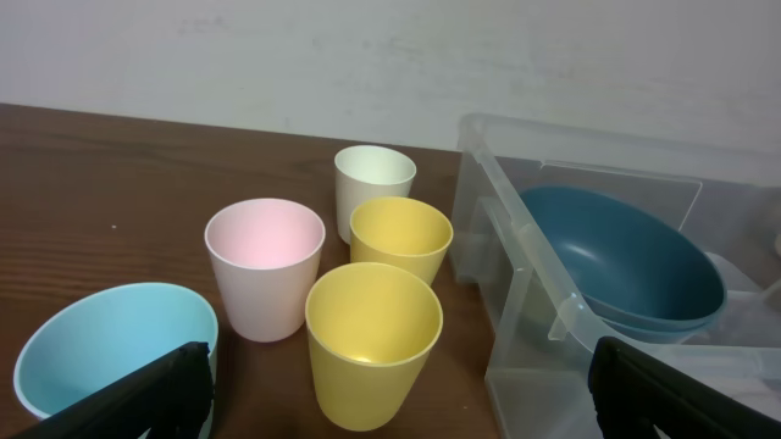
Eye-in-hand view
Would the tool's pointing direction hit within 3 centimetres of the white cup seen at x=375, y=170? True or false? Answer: false
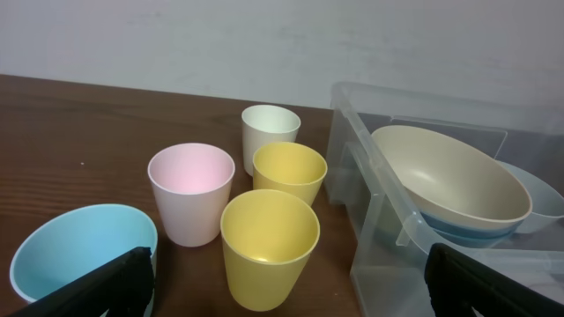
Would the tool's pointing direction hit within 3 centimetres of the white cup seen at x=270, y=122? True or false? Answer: false
